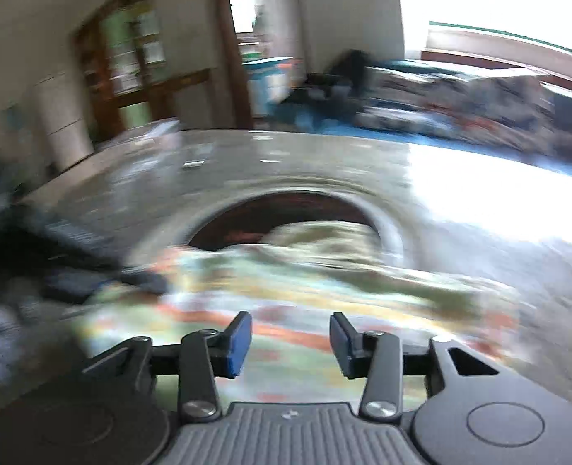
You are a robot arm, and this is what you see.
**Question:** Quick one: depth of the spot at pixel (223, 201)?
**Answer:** About 1.3 ft

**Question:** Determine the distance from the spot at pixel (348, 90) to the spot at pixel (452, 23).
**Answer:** About 4.5 ft

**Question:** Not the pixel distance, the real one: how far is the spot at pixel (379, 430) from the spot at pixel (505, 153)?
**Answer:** About 5.4 ft

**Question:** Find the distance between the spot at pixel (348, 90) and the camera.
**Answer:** About 5.3 ft

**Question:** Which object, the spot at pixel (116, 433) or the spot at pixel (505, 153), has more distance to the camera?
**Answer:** The spot at pixel (505, 153)

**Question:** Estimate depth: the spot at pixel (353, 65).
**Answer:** About 5.4 ft

